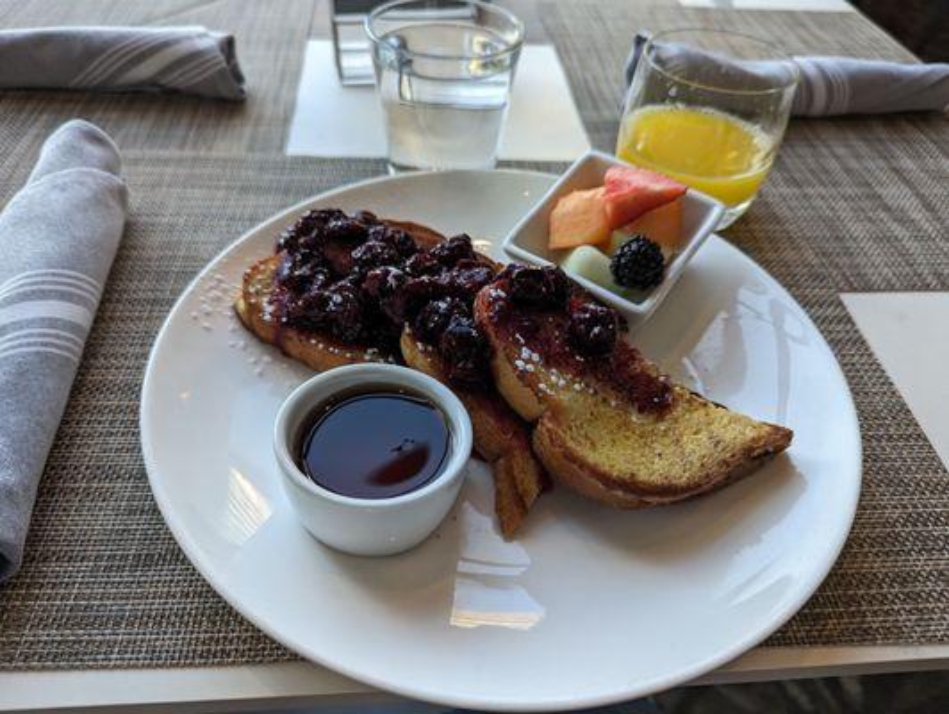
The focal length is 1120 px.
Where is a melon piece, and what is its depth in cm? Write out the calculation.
Position in the image: (635, 193)
Opposite edges: (603, 200), (682, 184)
Span in the image = √((682 - 603)² + (200 - 184)²) = 81 px
Physical span ≈ 3.6 cm
Depth = focal length × physical span / span in the image = 1120 × 3.6 / 81 = 49.8 cm
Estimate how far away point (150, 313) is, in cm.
50.3
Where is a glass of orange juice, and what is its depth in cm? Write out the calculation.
Position in the image: (709, 113)
Opposite edges: (691, 31), (732, 222)
Span in the image = √((732 - 691)² + (222 - 31)²) = 195 px
Physical span ≈ 9.9 cm
Depth = focal length × physical span / span in the image = 1120 × 9.9 / 195 = 56.9 cm
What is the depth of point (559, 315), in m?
0.457
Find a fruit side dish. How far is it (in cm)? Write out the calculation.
Position in the image: (619, 231)
Opposite edges: (559, 263), (685, 190)
Span in the image = √((685 - 559)² + (263 - 190)²) = 146 px
Physical span ≈ 6.6 cm
Depth = focal length × physical span / span in the image = 1120 × 6.6 / 146 = 50.6 cm
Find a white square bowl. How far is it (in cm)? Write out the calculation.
Position in the image: (589, 179)
Opposite edges: (519, 222), (700, 245)
Span in the image = √((700 - 519)² + (245 - 222)²) = 182 px
Physical span ≈ 8.3 cm
Depth = focal length × physical span / span in the image = 1120 × 8.3 / 182 = 51.1 cm
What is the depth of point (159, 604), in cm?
39.8
